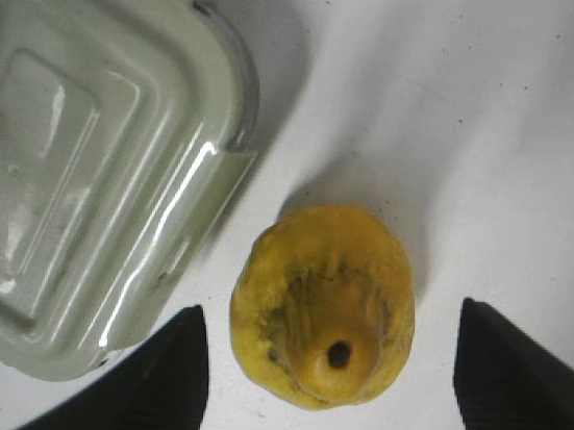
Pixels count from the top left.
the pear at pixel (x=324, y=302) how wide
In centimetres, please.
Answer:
6.3
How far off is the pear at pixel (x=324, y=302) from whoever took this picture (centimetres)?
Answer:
13.7
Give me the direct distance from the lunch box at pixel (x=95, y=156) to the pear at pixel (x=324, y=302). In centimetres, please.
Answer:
8.1
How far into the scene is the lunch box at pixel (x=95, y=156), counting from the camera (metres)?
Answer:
0.152
